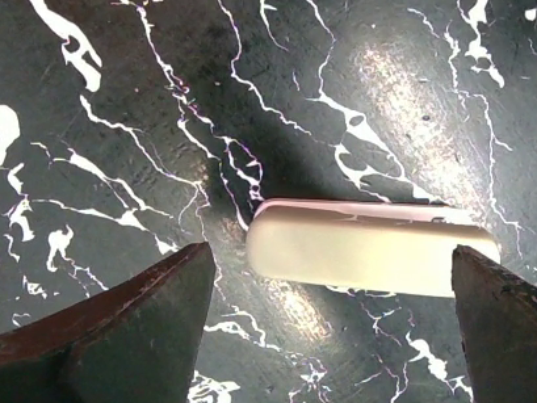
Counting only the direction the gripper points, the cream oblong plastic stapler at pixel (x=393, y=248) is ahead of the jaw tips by 3.4 cm.
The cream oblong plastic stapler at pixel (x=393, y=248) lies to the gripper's right.
